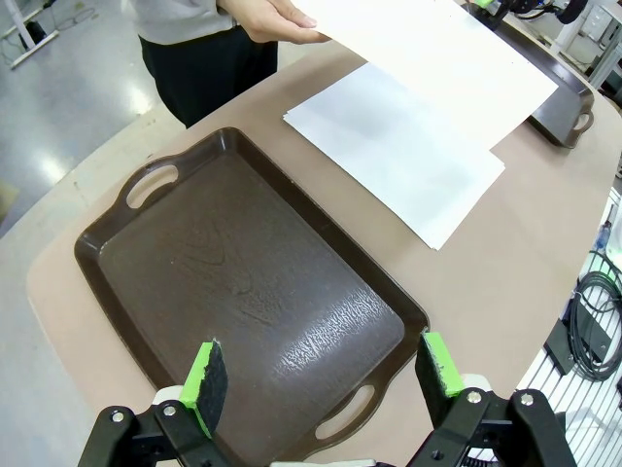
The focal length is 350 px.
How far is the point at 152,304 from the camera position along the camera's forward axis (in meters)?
0.399

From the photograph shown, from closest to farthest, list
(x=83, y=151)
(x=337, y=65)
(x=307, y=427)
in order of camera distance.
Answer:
1. (x=307, y=427)
2. (x=337, y=65)
3. (x=83, y=151)

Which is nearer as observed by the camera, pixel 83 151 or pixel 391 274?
pixel 391 274

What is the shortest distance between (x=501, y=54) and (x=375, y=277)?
1.065 ft

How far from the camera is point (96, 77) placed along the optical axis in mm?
1693

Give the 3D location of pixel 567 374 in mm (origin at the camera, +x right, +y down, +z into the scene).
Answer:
(494, 262, 506)

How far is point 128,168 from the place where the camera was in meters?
1.465

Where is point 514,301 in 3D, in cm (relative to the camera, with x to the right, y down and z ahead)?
(28.5, 8.8, 42.5)

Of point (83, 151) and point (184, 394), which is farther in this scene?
point (83, 151)

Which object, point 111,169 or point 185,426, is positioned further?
point 111,169

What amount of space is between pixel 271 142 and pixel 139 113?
4.764ft

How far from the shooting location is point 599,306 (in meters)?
0.567

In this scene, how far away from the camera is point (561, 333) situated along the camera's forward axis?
0.536 meters

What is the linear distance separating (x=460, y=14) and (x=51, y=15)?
3448mm

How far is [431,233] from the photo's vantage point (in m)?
0.456

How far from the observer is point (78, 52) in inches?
70.85

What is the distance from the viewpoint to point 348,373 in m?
0.381

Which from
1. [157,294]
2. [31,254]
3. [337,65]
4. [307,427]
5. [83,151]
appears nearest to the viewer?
[307,427]

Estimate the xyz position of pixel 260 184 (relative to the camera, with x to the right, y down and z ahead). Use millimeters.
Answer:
(-65, -71, 466)

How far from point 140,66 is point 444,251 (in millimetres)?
2009

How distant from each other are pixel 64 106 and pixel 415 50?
6.836ft

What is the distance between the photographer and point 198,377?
0.109 metres

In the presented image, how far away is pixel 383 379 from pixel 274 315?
0.145m
